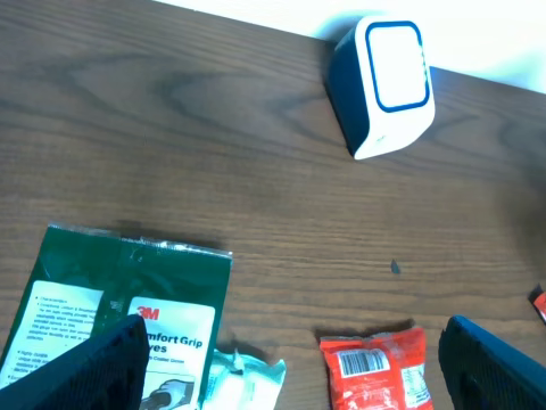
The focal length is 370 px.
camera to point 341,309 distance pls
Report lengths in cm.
approximately 34.6 cm
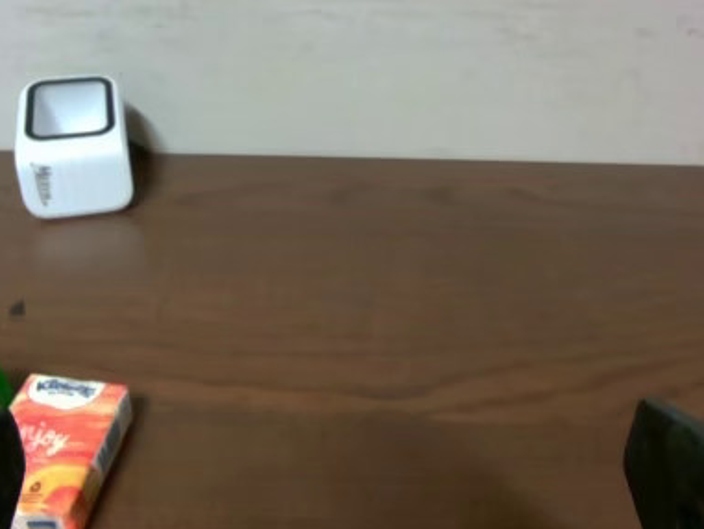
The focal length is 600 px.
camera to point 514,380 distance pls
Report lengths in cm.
approximately 34.7 cm
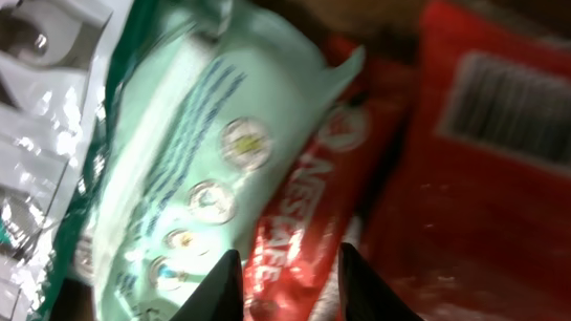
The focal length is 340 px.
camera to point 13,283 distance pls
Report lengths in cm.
approximately 11.6 cm
